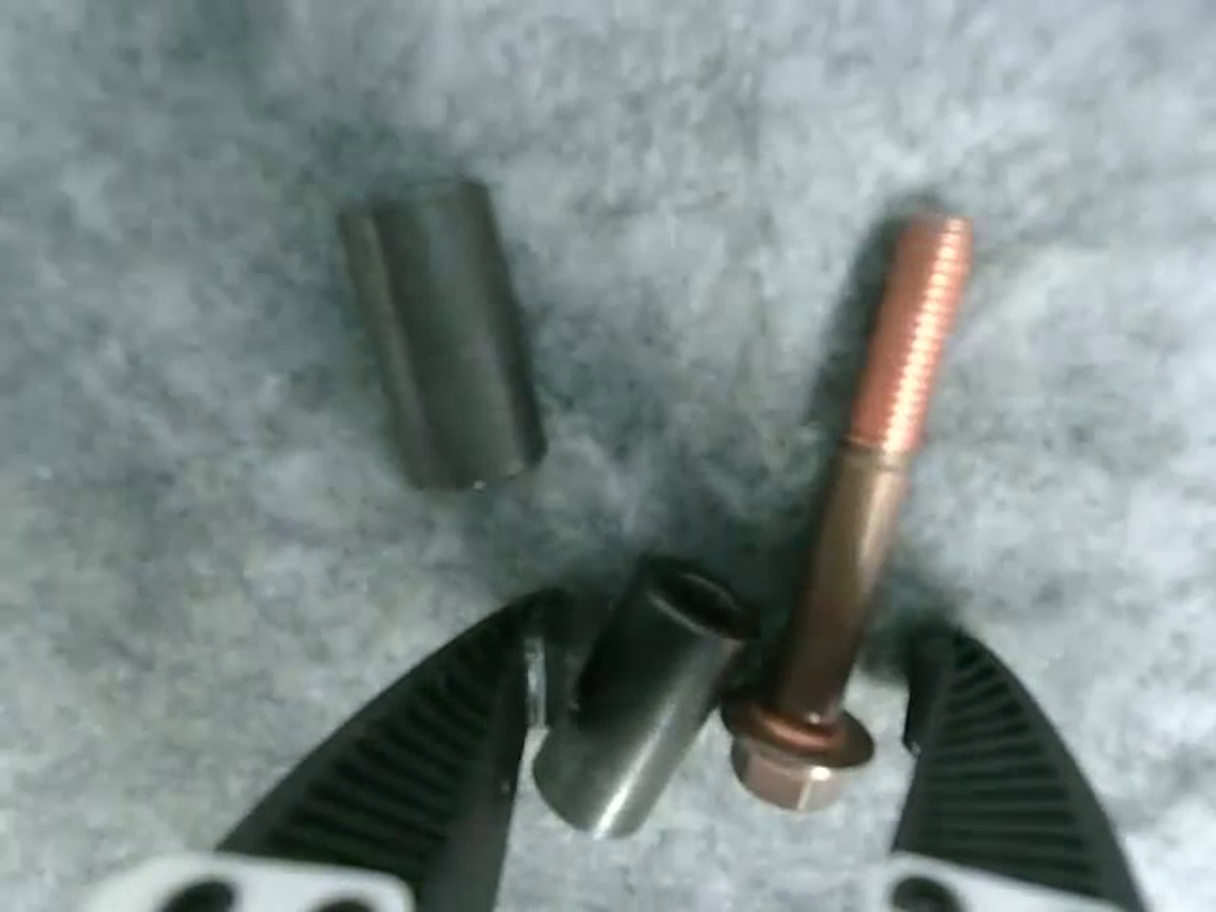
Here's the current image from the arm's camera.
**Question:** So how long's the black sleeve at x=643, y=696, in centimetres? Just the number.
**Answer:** 4.0

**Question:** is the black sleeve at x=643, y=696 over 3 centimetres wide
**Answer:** No.

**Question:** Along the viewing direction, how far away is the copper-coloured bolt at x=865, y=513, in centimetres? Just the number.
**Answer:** 11.3

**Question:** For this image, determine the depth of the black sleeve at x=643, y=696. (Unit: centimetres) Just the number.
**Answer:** 11.7

